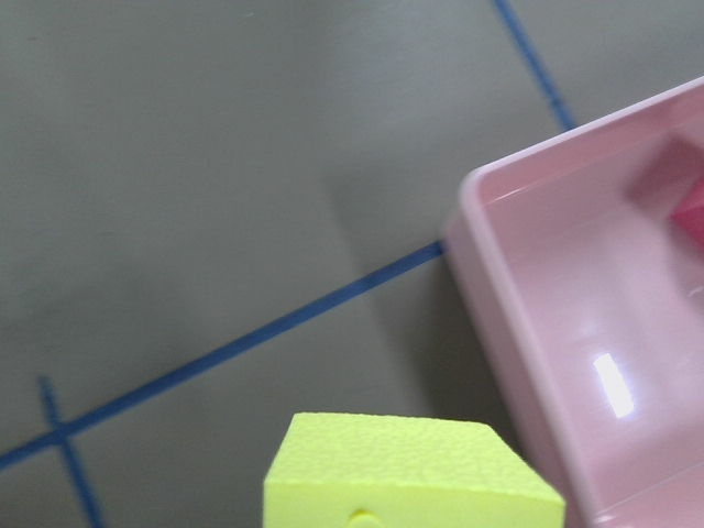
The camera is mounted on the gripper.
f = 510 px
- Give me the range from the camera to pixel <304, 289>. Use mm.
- 349 mm
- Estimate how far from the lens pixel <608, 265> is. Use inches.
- 14.1 in
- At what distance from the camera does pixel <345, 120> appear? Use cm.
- 36.3 cm
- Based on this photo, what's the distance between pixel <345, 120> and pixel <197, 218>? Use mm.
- 124 mm
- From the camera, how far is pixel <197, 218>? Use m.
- 0.351 m
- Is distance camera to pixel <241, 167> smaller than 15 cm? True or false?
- false
